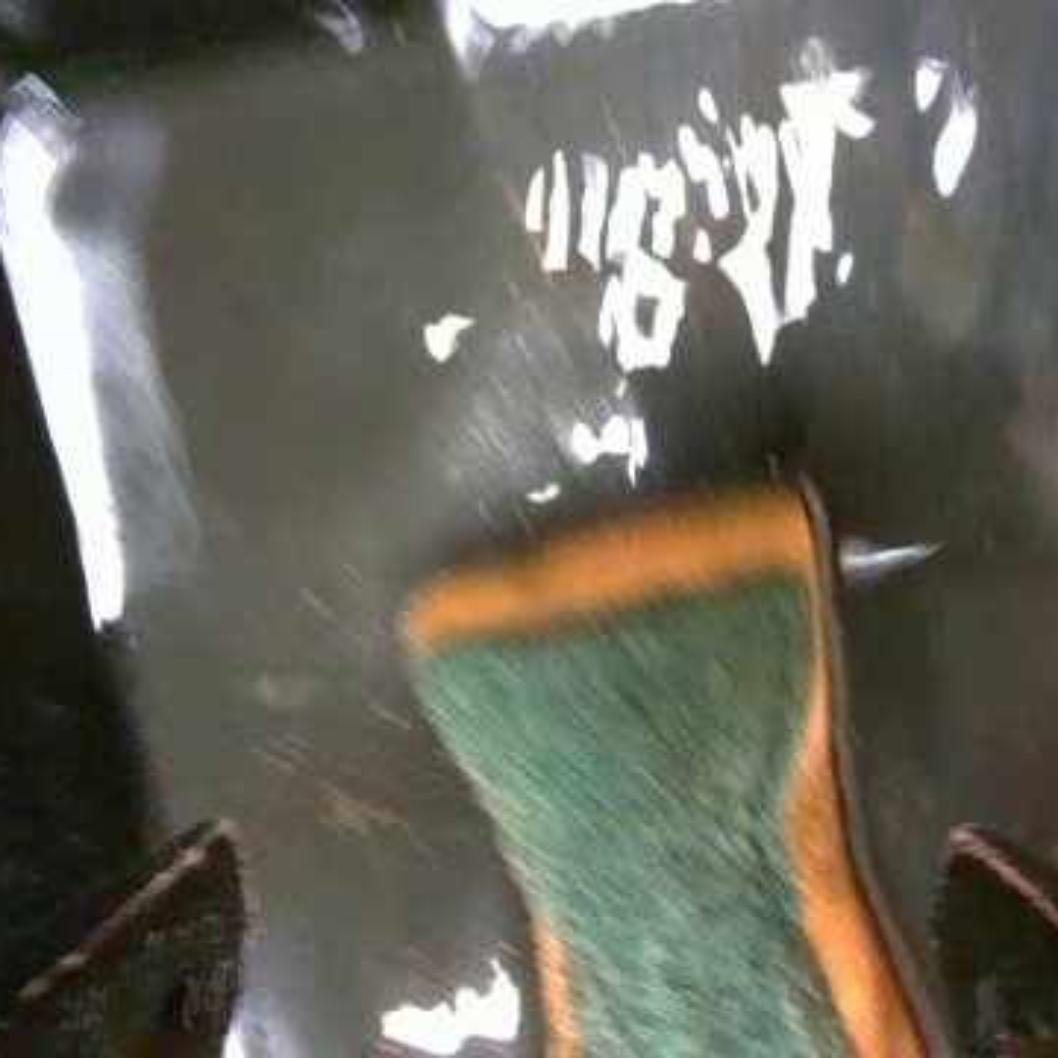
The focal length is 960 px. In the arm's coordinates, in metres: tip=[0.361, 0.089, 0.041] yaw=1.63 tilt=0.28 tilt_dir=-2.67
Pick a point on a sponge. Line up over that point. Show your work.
Sponge: pixel (618, 648)
Going straight down, the gripper lands at: (623, 713)
Error right in the picture ≈ 0.001 m
Error up in the picture ≈ 0.014 m
Picture right, in the arm's axes = (cos(yaw), sin(yaw)) = (cos(1.63), sin(1.63)) = (-0.059, 0.998)
Picture up, in the arm's axes = (-sin(yaw), cos(yaw)) = (-0.998, -0.059)
Move = error right * picture right + error up * picture up = 0.001 * (-0.059, 0.998) + 0.014 * (-0.998, -0.059) = (-0.014, 0.000) m
Goal = tip + move = (0.361, 0.089) + (-0.014, 0.000) = (0.347, 0.089) m
Distance to move = sqrt((-0.014)^2 + 0.000^2) = 0.014 m
Lined up before the move (within 0.02 m)? 0.014 < 0.02, so yes
